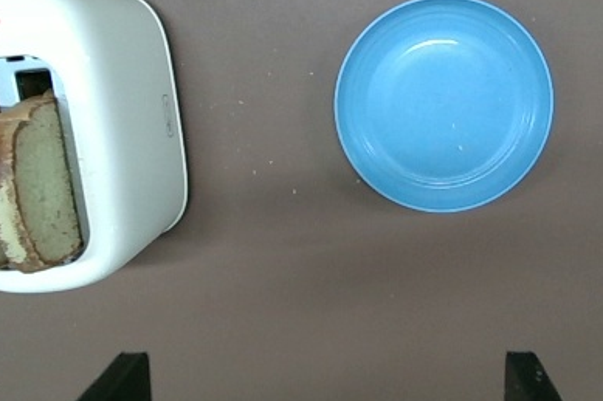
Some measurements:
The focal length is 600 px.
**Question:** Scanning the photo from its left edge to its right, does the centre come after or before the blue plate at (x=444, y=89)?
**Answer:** Before.

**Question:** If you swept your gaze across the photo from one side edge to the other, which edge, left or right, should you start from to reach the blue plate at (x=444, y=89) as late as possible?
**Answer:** Left.

